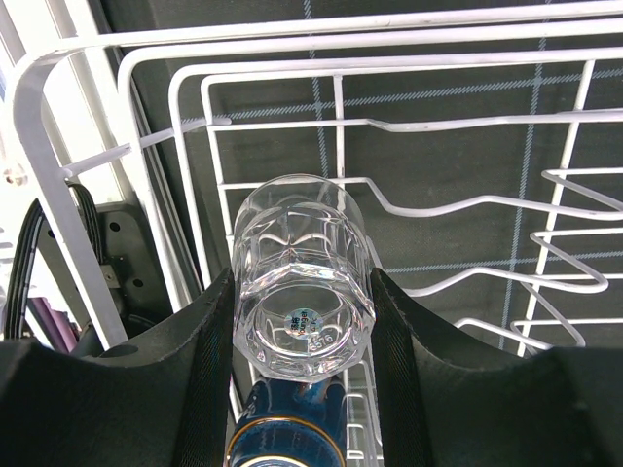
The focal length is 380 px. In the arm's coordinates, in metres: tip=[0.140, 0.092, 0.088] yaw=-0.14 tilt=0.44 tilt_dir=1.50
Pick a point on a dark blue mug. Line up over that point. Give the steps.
Dark blue mug: at (290, 425)
Where the gripper would land: (303, 282)
Offset right in the image ≈ -0.008 m
Offset up in the image ≈ -0.088 m
Image right, in the arm's axes = (cos(yaw), sin(yaw)) = (cos(-0.14), sin(-0.14)) = (0.990, -0.140)
Image up, in the arm's axes = (-sin(yaw), cos(yaw)) = (0.140, 0.990)
Move = offset right × image right + offset up × image up = -0.008 × (0.990, -0.140) + (-0.088) × (0.140, 0.990) = (-0.020, -0.086) m
Goal = tip + move = (0.140, 0.092) + (-0.020, -0.086) = (0.120, 0.006) m
Distance to move = √((-0.020)² + (-0.086)²) = 0.088 m
Lined up to begin with (within 0.02 m)? 0.088 ≥ 0.02, so no
